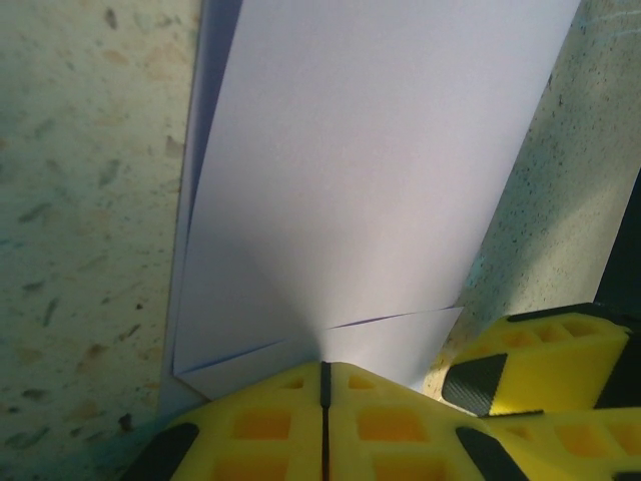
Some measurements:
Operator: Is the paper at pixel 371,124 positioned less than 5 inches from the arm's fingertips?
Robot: yes
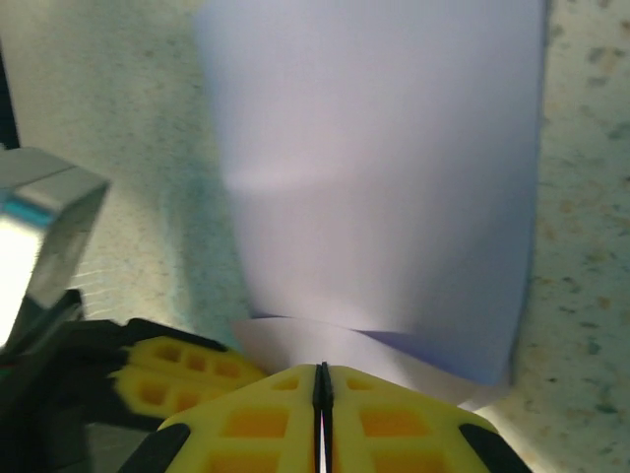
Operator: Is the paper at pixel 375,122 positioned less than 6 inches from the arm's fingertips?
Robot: yes
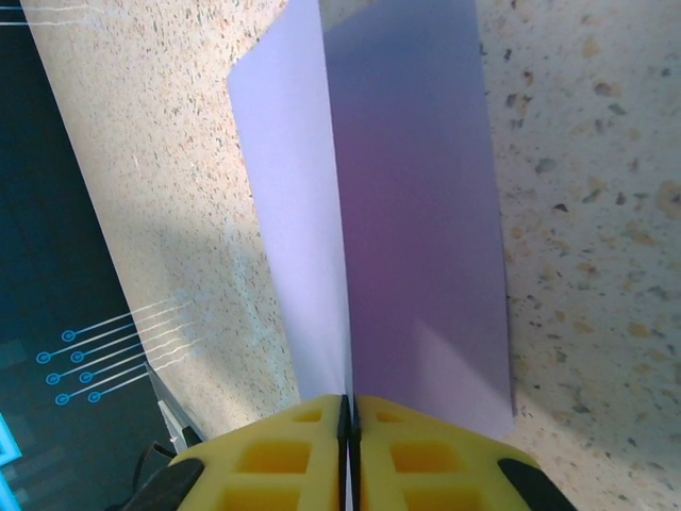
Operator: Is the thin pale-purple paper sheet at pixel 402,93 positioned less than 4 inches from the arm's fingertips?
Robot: yes
